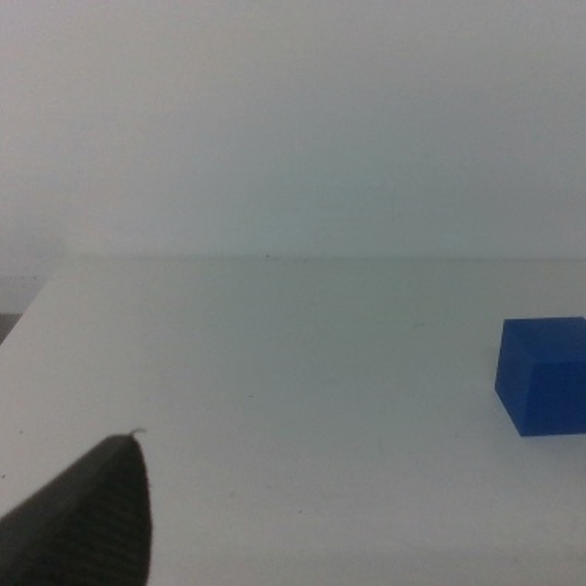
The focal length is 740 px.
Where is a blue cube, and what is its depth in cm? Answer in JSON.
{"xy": [555, 367], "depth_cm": 40.8}
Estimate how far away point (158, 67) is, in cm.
56.7
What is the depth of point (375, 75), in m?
0.58
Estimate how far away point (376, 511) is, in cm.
37.5
